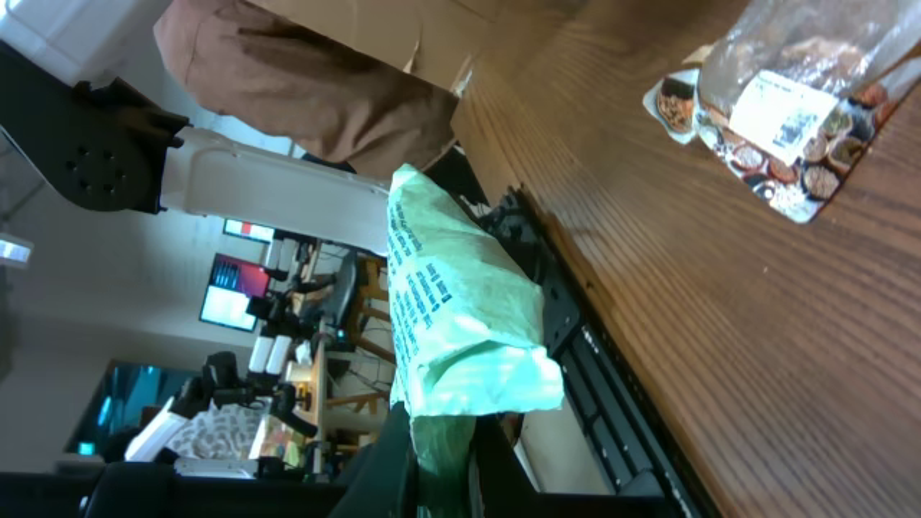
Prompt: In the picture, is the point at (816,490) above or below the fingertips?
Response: Below

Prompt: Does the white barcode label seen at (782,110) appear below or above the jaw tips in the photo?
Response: Above

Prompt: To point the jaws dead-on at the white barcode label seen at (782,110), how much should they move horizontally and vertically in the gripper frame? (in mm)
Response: Right 194 mm; up 36 mm

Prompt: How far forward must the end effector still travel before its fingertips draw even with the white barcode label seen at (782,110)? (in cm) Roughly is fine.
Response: 22 cm

